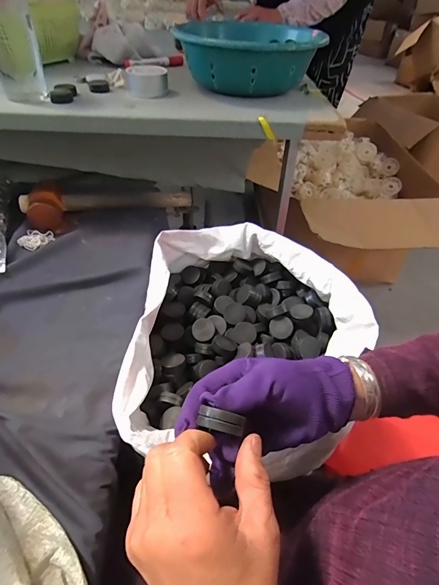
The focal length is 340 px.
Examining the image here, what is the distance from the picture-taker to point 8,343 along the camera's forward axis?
0.428 meters

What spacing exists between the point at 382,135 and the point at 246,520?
1.591m

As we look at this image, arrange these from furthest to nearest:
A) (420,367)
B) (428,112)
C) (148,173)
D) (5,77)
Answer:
1. (428,112)
2. (148,173)
3. (5,77)
4. (420,367)

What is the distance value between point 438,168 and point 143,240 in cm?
166.2

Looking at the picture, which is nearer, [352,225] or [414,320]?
[352,225]

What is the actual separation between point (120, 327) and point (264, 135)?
1.163ft

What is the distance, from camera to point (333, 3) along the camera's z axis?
1143 millimetres

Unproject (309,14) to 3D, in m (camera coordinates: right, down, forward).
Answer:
(0.305, -0.941, 1.159)

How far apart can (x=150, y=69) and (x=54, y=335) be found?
0.464 metres

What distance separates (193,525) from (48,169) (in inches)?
28.41

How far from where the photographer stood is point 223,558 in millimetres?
177

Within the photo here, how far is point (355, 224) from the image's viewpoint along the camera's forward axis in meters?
0.910

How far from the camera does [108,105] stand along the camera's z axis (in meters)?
0.533

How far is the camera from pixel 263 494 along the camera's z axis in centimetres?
20.9

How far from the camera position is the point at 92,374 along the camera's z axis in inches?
15.95

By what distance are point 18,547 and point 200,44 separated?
2.121 ft

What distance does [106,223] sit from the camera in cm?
61.9

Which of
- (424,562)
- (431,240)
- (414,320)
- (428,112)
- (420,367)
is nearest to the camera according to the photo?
(424,562)

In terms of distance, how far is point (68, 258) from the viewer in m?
0.551

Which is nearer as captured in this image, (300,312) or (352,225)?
(300,312)

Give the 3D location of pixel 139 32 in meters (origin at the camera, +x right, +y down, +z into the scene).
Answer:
(-0.167, -0.542, 0.715)

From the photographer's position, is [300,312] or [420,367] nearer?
[420,367]

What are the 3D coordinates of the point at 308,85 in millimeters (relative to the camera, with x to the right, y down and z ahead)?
(167, -390, 644)
